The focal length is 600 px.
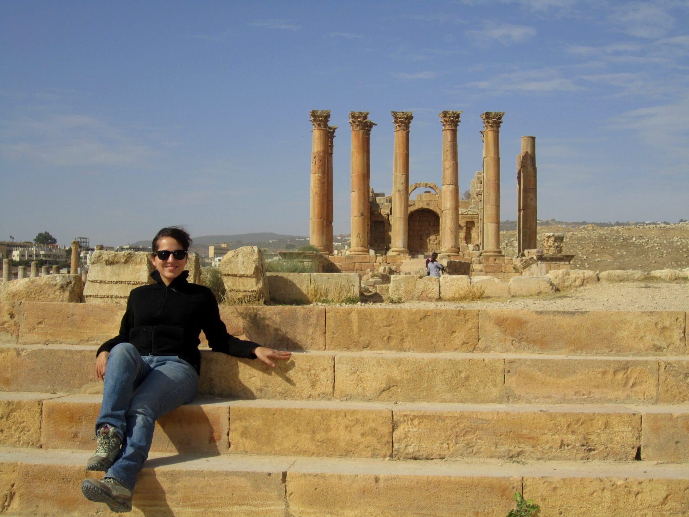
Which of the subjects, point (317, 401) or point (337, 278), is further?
point (337, 278)

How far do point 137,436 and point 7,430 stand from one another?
157 centimetres

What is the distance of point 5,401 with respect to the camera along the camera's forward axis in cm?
493

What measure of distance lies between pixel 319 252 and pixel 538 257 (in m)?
8.75

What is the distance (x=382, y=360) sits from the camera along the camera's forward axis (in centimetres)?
513

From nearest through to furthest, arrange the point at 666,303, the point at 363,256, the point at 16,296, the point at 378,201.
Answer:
the point at 16,296
the point at 666,303
the point at 363,256
the point at 378,201

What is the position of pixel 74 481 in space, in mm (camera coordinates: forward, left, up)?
(4359, 1970, -1629)

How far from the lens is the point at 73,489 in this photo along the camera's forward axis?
4.36 meters

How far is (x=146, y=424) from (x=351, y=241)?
24081 mm

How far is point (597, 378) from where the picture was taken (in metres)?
5.07

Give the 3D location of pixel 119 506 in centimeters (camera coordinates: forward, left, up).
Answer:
(387, 146, -161)

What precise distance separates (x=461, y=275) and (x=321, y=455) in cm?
1124

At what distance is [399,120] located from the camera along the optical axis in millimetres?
28531

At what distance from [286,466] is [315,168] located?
23924 mm

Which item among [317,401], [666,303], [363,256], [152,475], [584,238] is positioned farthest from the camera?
[584,238]

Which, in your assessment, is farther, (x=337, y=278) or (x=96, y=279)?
(x=337, y=278)

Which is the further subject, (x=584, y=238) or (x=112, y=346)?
(x=584, y=238)

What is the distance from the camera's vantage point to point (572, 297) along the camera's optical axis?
47.6 feet

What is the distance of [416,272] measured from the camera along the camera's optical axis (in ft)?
75.6

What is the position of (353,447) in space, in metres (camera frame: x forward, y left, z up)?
(4.73, -0.07, -1.50)

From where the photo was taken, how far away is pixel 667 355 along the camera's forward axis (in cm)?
546

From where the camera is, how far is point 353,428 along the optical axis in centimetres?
474

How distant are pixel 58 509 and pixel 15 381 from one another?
59.1 inches
